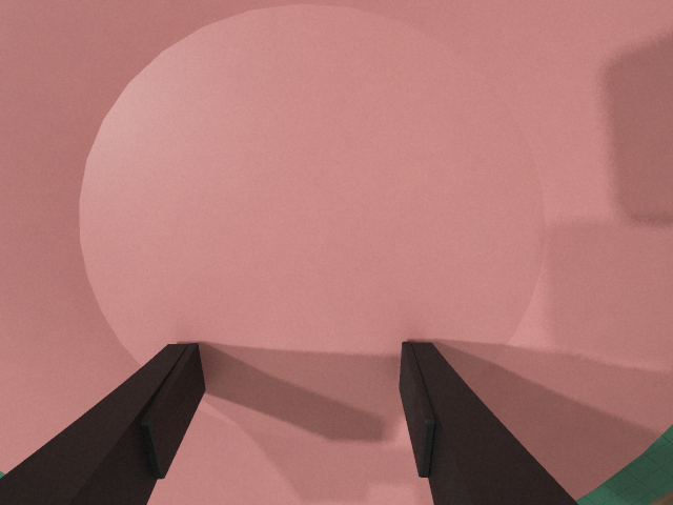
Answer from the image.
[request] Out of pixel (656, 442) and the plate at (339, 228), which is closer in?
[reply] The plate at (339, 228)
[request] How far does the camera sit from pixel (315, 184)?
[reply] 0.084 meters
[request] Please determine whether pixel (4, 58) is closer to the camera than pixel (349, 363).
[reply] Yes
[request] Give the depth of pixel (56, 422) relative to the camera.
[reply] 0.098 meters
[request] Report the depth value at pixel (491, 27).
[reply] 0.070 meters
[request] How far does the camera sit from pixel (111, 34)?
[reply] 0.070 meters
